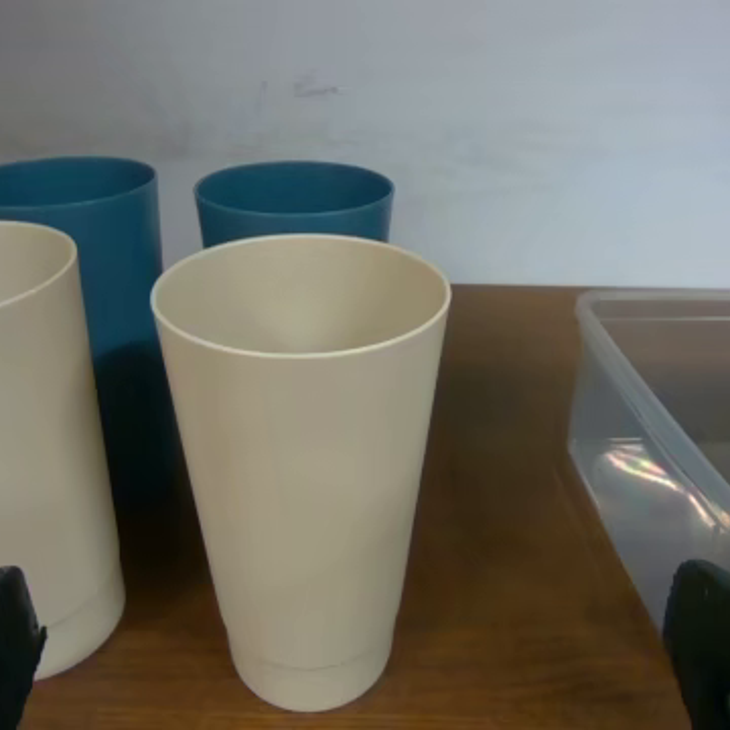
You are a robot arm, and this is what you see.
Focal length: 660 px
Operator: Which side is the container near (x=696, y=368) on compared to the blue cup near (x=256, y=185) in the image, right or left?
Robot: Right.
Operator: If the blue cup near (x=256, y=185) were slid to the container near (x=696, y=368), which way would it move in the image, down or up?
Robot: Down.
